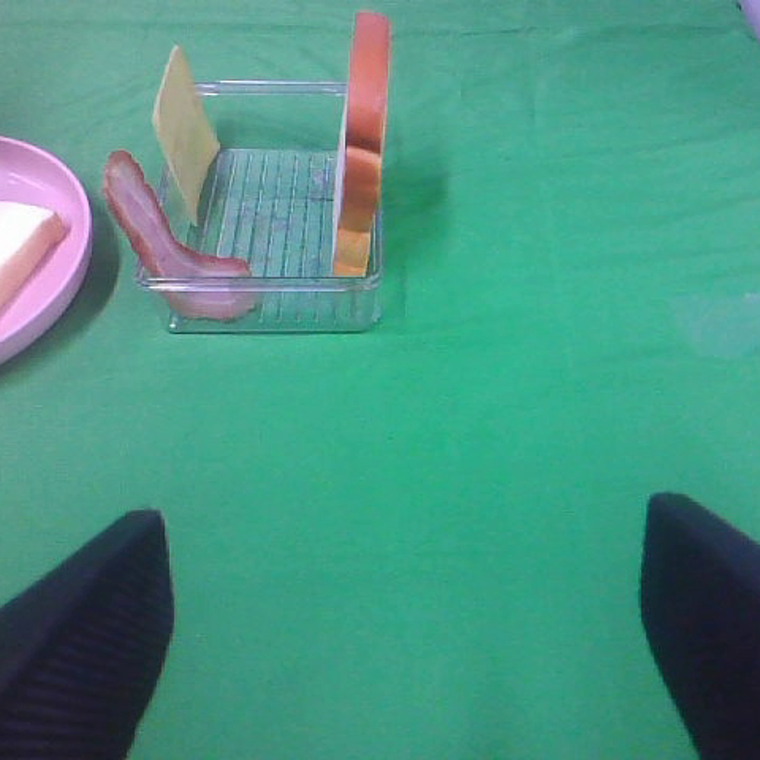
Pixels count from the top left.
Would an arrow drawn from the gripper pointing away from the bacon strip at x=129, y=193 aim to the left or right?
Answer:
right
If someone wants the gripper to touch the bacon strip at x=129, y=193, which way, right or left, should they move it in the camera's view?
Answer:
left
